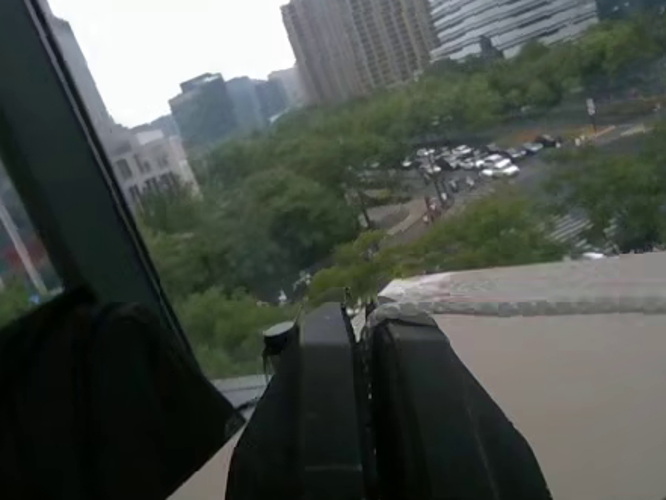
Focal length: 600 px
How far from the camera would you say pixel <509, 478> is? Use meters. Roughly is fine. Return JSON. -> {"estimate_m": 0.06}
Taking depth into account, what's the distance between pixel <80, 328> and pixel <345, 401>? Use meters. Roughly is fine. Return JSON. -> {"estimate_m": 0.83}
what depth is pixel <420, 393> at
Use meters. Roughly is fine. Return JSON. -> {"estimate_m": 0.07}
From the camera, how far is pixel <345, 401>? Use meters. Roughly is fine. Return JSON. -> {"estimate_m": 0.07}
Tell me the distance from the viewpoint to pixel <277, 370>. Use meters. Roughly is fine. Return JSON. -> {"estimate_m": 0.08}
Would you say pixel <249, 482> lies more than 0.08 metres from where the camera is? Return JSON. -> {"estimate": false}
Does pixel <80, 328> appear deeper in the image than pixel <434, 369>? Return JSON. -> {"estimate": true}
